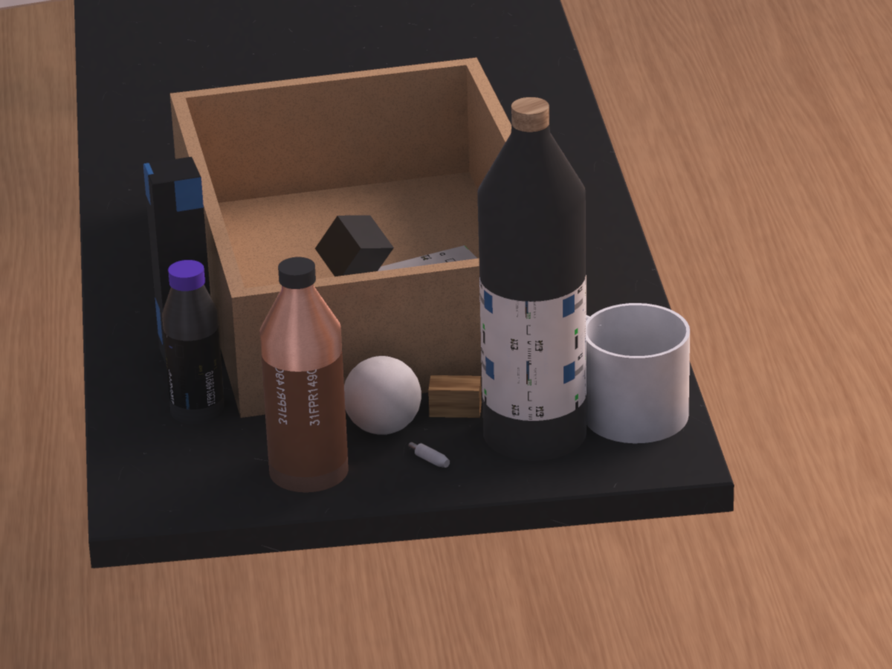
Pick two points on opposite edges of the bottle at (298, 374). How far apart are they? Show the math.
Real span ≈ 6.6 cm
Edges: (262, 377), (342, 372)
Apparent span = √((342 - 262)² + (377 - 372)²) = 80 px
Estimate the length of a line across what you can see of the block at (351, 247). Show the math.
Real span ≈ 5.8 cm
Edges: (327, 265), (379, 227)
Apparent span = √((379 - 327)² + (265 - 227)²) = 64 px
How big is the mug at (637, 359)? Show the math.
Real span ≈ 12.3 cm
Edges: (637, 303), (637, 442)
Apparent span = 442 - 303 = 139 px
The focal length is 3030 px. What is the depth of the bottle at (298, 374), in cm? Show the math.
Distance = focal length · real span / apparent span = 3030 · 6.6 / 80 = 250.0 cm
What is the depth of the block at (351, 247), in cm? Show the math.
Distance = focal length · real span / apparent span = 3030 · 5.8 / 64 = 274.6 cm
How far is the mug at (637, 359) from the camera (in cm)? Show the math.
Distance = focal length · real span / apparent span = 3030 · 12.3 / 139 = 268.1 cm
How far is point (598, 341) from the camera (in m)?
2.597
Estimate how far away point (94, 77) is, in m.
3.197
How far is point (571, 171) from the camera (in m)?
2.446
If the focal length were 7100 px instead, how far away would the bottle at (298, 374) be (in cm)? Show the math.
Distance = focal length · real span / apparent span = 7100 · 6.6 / 80 = 585.8 cm
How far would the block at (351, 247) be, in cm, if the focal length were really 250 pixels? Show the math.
Distance = focal length · real span / apparent span = 250 · 5.8 / 64 = 22.7 cm
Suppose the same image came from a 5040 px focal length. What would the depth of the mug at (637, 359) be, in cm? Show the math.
Distance = focal length · real span / apparent span = 5040 · 12.3 / 139 = 446.0 cm
